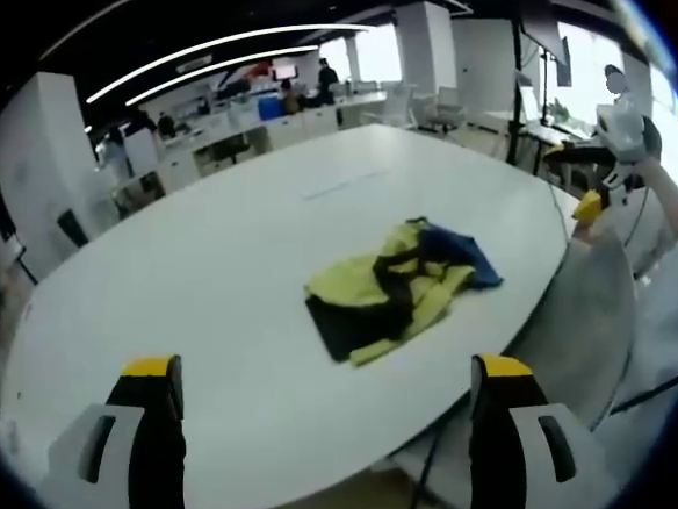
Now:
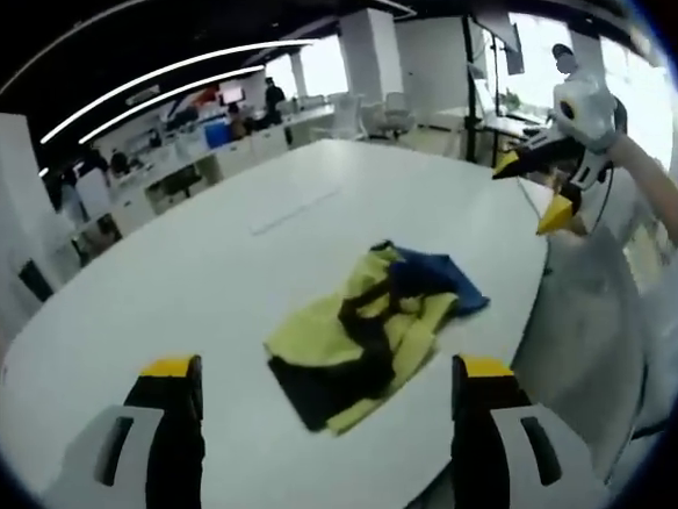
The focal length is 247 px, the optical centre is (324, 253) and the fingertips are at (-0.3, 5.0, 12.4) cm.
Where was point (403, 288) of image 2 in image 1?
[429, 254]
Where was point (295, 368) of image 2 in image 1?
[329, 307]
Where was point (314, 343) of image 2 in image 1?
[348, 287]
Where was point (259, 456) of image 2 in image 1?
[284, 379]
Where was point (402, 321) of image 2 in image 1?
[425, 282]
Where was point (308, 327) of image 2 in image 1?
[345, 274]
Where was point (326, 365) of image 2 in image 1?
[357, 306]
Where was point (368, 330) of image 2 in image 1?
[396, 282]
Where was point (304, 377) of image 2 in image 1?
[336, 314]
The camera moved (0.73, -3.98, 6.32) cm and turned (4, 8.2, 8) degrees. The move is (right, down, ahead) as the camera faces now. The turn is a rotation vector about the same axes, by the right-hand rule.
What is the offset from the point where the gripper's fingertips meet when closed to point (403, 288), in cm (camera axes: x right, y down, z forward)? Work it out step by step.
Same point in image 1: (429, 254)
Lens distortion: too large to triangulate
Depth by eye: about 30.9 cm
Right of the camera: about 10.3 cm
Down from the camera: about 4.6 cm
From the fingertips = (right, down, depth) - fingertips = (10.3, 4.6, 30.9) - (-0.3, 5.0, 12.4) = (10.6, -0.4, 18.5) cm
Is that point where the fingertips would close? no
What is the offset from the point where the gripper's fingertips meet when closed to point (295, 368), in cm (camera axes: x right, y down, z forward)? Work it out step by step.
Same point in image 1: (329, 307)
Lens distortion: too large to triangulate
Depth by eye: about 29.0 cm
Right of the camera: about -3.7 cm
Down from the camera: about 14.8 cm
From the fingertips = (right, down, depth) - fingertips = (-3.7, 14.8, 29.0) - (-0.3, 5.0, 12.4) = (-3.4, 9.8, 16.6) cm
Is that point where the fingertips would close? no
